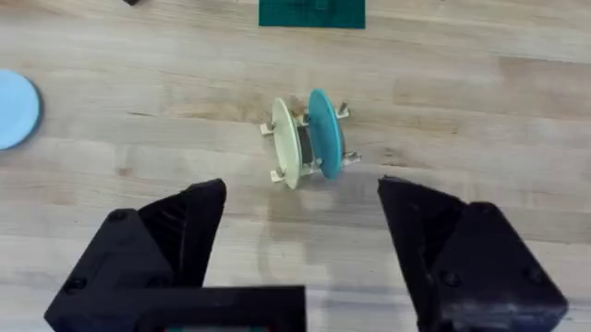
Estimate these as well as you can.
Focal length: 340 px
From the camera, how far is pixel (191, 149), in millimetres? Close to 479 millimetres.
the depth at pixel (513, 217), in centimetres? 48.5 centimetres, roughly.
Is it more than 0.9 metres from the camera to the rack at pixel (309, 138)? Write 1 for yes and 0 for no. 0
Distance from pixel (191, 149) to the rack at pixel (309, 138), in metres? I'd say 0.169 metres.
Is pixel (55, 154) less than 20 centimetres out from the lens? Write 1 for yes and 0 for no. 0
